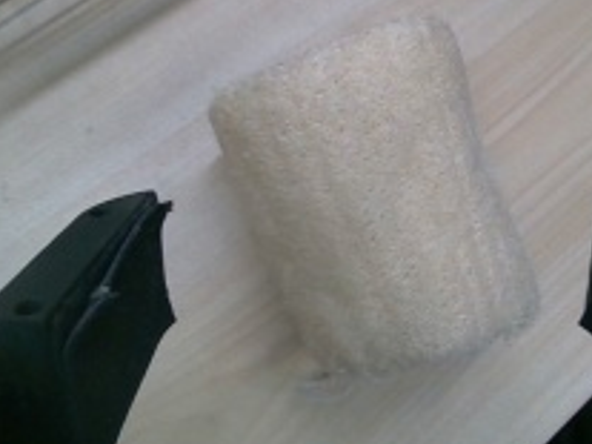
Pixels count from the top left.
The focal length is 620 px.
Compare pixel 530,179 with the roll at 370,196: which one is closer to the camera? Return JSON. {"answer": "roll at 370,196"}
